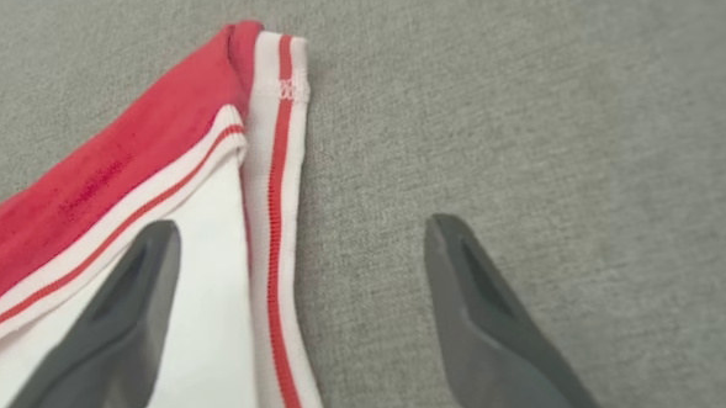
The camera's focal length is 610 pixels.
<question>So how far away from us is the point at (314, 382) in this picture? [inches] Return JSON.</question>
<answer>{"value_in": 4.8}</answer>
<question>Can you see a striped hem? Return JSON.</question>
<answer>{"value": true}</answer>
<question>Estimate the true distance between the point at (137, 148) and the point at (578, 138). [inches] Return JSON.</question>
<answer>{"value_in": 4.3}</answer>
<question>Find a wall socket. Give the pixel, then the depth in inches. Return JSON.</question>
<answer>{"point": null, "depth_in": null}</answer>
